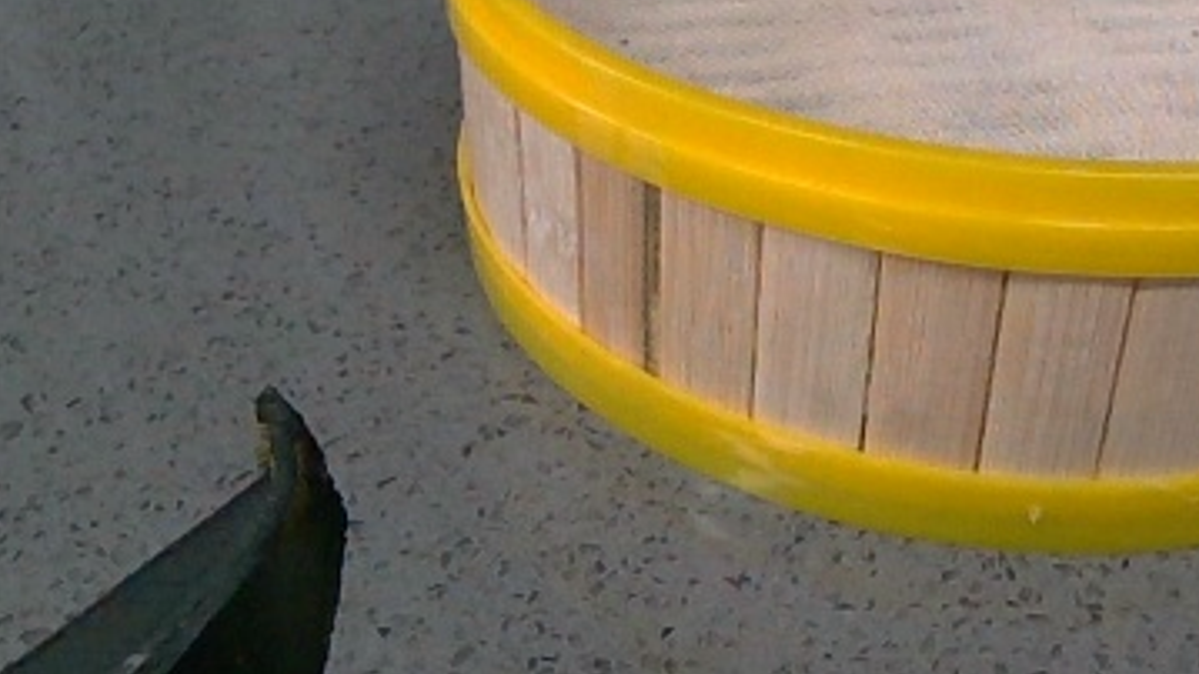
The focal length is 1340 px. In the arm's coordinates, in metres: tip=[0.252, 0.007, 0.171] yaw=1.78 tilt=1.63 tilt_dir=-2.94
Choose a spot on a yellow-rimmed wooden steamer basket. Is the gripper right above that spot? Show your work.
Yellow-rimmed wooden steamer basket: pixel (913, 335)
Where the gripper would land: below the picture
Gap right in the picture ≈ 0.013 m
Gap up in the picture ≈ 0.079 m
Picture right, in the arm's axes = (cos(yaw), sin(yaw)) = (cos(1.78), sin(1.78)) = (-0.208, 0.978)
Picture up, in the arm's axes = (-sin(yaw), cos(yaw)) = (-0.978, -0.208)
Move = gap right × picture right + gap up × picture up = 0.013 × (-0.208, 0.978) + 0.079 × (-0.978, -0.208) = (-0.080, -0.004) m
Target = tip + move = (0.252, 0.007) + (-0.080, -0.004) = (0.172, 0.003) m
Length of the move = √((-0.080)² + (-0.004)²) = 0.080 m
Lined up (within 0.02 m)? 0.080 ≥ 0.02, so no
